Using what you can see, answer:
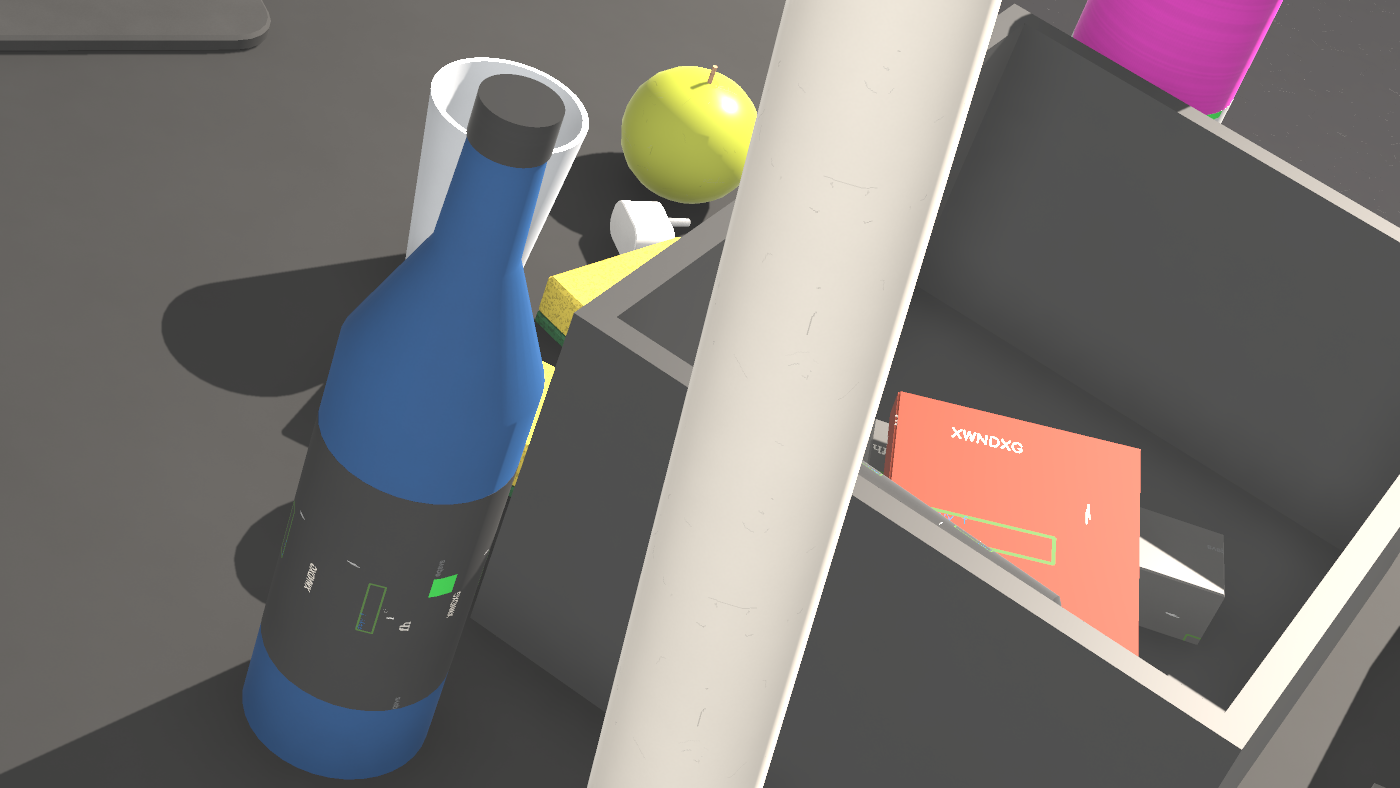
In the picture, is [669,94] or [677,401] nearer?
[677,401]

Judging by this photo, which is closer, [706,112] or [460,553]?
[460,553]

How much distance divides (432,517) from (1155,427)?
21.08 inches

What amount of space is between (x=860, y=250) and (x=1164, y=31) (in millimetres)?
679

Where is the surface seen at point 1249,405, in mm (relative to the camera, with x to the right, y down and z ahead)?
(277, 6, 1338)

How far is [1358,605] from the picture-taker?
1.227 metres

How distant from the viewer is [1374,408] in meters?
1.302

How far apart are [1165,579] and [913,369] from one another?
0.626ft

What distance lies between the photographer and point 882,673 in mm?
1020

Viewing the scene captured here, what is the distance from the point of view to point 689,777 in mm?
757

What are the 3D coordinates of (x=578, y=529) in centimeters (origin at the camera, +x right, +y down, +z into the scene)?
(-4.9, 5.5, 107.3)

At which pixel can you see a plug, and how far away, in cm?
(641, 225), 134.6 cm

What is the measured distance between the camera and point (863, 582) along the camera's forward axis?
1006 millimetres

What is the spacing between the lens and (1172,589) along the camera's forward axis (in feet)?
4.051

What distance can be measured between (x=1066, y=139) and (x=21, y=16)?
53.3 cm

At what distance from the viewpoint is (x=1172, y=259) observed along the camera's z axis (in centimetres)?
132.6

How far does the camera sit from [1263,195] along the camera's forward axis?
1.285 m
